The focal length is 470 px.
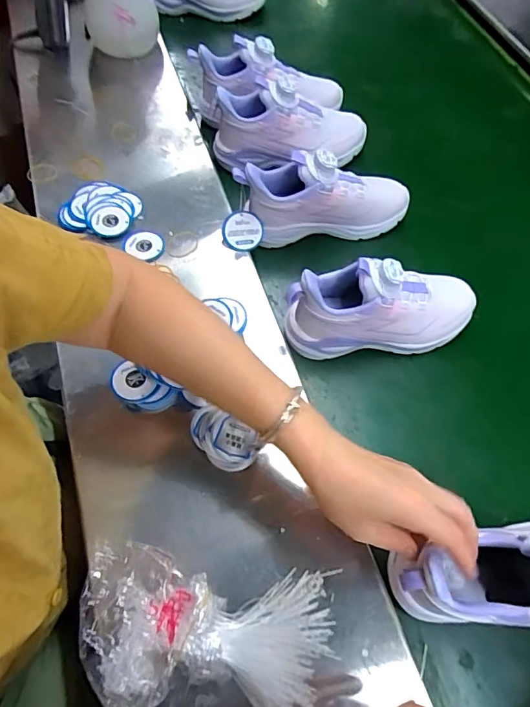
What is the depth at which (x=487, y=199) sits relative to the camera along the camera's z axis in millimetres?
692

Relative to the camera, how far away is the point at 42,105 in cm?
68.2

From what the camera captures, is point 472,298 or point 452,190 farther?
point 452,190

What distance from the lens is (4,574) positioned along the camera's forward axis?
0.32m

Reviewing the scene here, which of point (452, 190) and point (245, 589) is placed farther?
point (452, 190)

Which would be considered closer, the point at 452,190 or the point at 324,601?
the point at 324,601

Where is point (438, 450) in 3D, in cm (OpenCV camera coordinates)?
(18.5, 10.3, 49.6)

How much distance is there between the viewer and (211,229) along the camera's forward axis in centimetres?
58.5

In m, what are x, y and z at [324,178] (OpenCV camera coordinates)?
(0.069, -0.203, 0.540)

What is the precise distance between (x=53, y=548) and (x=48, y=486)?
5.4 centimetres

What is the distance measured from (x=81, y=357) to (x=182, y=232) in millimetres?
198

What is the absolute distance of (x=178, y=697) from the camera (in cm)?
36.5

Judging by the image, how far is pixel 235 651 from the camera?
367mm

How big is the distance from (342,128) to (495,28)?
1.495 ft

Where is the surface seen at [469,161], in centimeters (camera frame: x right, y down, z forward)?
(31.2, -29.4, 71.1)

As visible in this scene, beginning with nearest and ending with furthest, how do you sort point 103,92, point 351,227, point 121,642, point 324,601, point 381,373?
point 121,642 < point 324,601 < point 381,373 < point 351,227 < point 103,92

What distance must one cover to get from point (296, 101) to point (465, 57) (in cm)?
41.1

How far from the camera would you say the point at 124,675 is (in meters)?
0.35

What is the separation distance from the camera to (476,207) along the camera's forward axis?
0.69 m

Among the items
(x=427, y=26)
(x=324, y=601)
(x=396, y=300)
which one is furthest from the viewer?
(x=427, y=26)

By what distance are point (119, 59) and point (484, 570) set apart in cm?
81.9

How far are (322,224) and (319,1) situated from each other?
64.8cm

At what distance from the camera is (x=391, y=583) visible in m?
0.41
